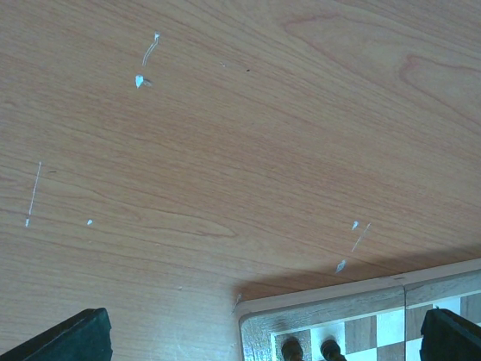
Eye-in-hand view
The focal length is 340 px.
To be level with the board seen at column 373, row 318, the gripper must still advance 14.6 centimetres.
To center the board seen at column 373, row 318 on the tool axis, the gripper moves 9.1 centimetres right and 13.1 centimetres down.
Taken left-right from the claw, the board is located 9.1 centimetres right.
